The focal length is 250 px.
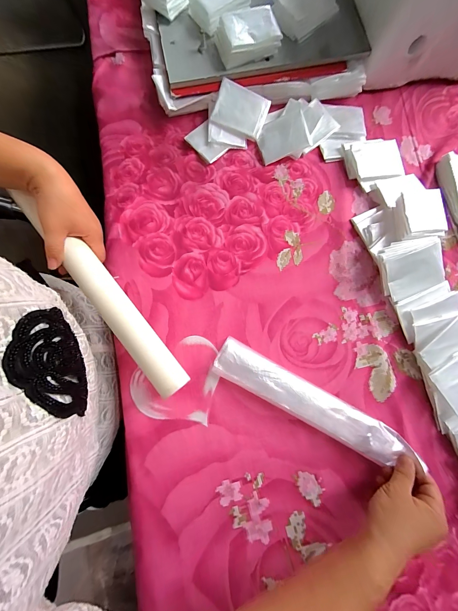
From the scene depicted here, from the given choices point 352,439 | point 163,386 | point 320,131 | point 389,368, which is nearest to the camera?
point 163,386

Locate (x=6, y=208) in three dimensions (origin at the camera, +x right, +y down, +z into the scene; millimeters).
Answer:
(-351, -152, 389)

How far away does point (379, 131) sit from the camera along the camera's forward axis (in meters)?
0.445

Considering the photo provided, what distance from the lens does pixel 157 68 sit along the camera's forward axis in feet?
1.355

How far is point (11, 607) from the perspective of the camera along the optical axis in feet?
0.494

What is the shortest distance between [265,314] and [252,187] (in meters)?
0.217

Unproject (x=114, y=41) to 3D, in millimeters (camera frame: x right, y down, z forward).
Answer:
(-216, -499, 465)

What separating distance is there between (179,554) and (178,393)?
0.625 feet

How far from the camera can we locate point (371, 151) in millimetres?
411

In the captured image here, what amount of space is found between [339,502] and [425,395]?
0.191 metres

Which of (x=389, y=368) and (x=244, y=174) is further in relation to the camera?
(x=244, y=174)

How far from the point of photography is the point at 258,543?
1.014 feet

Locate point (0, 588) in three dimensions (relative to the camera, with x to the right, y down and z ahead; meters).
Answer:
(-0.139, 0.172, 0.150)

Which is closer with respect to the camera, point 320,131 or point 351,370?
point 351,370

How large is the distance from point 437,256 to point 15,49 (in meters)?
1.855

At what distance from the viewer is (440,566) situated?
307 mm

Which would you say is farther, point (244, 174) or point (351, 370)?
point (244, 174)

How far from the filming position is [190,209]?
40.2 centimetres

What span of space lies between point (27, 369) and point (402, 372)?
0.451m

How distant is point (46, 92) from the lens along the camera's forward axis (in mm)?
1290

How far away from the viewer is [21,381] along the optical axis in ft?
0.643

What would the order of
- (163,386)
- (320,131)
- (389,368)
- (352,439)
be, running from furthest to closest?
(320,131) → (389,368) → (352,439) → (163,386)

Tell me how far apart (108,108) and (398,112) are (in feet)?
1.746
